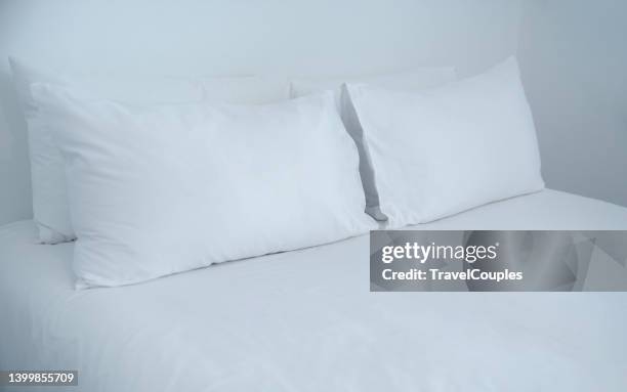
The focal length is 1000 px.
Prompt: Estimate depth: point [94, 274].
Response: Around 2.19 m

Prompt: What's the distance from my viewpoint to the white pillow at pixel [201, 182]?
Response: Around 2.25 m

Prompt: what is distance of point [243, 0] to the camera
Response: Around 2.89 m

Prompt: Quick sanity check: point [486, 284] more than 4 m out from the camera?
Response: No

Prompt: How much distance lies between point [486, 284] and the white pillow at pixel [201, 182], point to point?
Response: Around 0.69 m

